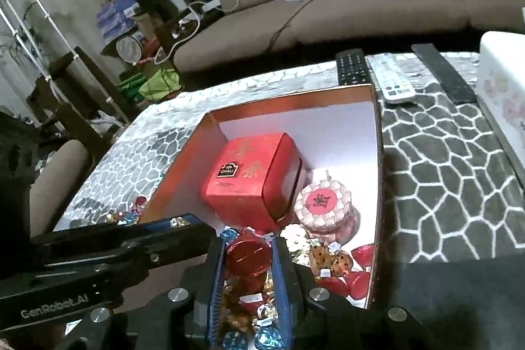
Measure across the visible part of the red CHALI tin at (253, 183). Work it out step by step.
Physical span ≈ 9.7 cm
Opposite edges: (229, 225), (284, 133)
Span in the image = √((284 - 229)² + (225 - 133)²) = 107 px
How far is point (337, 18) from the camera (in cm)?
66.5
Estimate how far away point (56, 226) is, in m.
0.495
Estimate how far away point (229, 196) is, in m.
0.207
